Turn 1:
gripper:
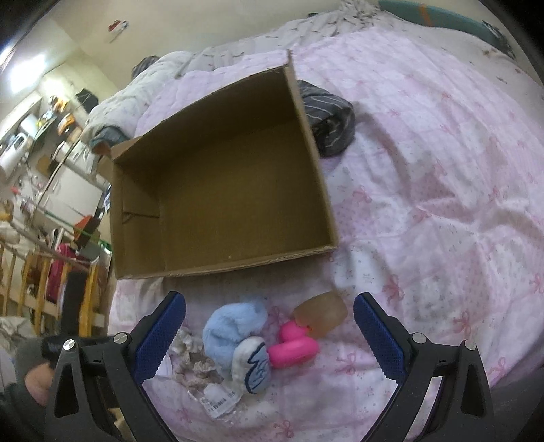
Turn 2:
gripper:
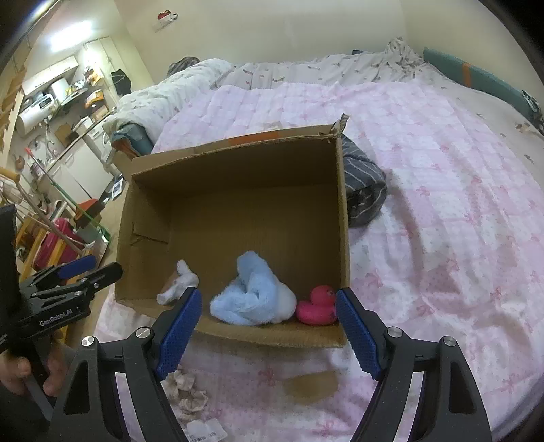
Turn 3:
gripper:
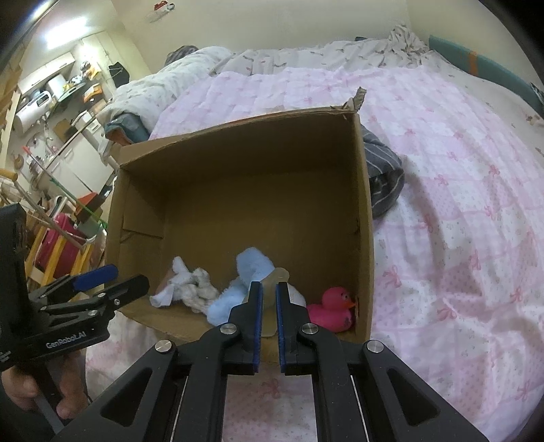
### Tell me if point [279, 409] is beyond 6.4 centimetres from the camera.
Yes.

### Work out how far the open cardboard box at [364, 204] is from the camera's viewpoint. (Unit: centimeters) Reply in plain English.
Looks like 12.5 centimetres.

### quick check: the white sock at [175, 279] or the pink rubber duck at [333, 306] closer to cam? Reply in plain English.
It looks like the pink rubber duck is nearer.

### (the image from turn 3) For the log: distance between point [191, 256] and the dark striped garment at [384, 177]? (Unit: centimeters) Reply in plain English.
About 27.0 centimetres.

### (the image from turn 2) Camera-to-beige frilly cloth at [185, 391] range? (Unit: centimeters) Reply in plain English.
The camera is 18.5 centimetres from the beige frilly cloth at [185, 391].

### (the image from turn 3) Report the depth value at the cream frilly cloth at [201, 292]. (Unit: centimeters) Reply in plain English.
I'd say 22.8 centimetres.

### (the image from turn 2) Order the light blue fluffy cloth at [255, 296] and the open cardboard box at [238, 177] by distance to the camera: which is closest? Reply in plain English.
The light blue fluffy cloth is nearer.

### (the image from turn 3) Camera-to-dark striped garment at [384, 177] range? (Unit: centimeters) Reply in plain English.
The camera is 22.0 centimetres from the dark striped garment at [384, 177].

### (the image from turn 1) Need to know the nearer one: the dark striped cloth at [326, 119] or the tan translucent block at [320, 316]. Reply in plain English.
Looks like the tan translucent block.

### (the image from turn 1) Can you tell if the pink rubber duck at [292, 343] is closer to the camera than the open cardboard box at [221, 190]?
Yes.

